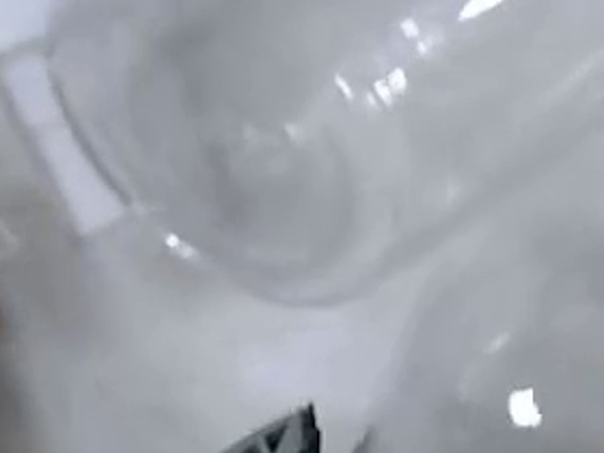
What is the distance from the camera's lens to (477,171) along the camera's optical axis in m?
0.12

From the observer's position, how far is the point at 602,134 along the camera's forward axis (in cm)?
11.5

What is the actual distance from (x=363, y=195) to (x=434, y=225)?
1.0 centimetres

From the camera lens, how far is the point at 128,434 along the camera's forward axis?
0.558 ft

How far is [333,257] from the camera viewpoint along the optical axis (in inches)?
5.38

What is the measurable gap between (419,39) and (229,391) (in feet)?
0.22

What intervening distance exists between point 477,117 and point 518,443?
46mm

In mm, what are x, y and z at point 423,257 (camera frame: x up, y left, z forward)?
(-4, -17, 131)

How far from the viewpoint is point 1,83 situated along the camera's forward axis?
0.478 ft

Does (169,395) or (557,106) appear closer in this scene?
(557,106)

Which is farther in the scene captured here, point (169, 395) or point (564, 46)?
point (169, 395)

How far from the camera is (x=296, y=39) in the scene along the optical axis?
12.6 centimetres

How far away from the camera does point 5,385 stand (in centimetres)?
17.7

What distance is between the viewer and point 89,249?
0.508 ft

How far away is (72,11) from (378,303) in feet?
0.18

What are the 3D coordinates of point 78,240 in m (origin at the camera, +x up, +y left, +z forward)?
(-0.002, 0.034, 0.155)

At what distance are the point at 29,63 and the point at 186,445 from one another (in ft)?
0.22

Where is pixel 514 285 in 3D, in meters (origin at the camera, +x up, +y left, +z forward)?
(-0.008, -0.029, 0.129)

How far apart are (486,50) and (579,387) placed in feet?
0.15

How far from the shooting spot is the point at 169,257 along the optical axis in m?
0.15
